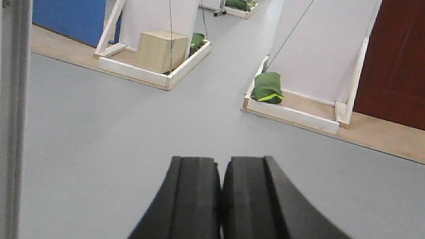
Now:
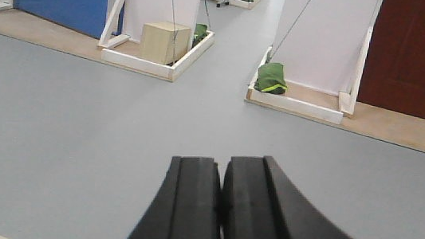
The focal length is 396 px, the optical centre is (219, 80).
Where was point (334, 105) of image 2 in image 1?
[330, 115]
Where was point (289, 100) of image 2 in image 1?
[286, 110]
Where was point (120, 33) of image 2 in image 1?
[117, 41]
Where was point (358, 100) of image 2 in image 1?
[354, 110]
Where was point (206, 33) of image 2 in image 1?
[203, 42]
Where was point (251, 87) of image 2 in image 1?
[248, 96]
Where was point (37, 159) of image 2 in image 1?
[31, 168]
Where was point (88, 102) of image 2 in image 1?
[84, 110]
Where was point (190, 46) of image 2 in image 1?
[187, 55]
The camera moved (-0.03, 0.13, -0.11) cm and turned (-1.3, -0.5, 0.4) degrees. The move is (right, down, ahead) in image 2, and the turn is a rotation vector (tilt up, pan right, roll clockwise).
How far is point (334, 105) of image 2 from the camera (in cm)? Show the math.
In image 1: (330, 115)
Lens distortion: small
With the camera's turn undone = (330, 115) rotated by (1.3, 0.5, -0.4) degrees = (334, 105)
Disparity in x = 334 - 334 = 0 px, too small to triangulate
Estimated depth ~ 285.0 cm
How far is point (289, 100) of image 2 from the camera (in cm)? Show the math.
In image 1: (286, 110)
Lens distortion: small
With the camera's turn undone = (286, 110) rotated by (1.3, 0.5, -0.4) degrees = (290, 101)
Disparity in x = 290 - 289 = 1 px, too small to triangulate
Estimated depth ~ 262.0 cm
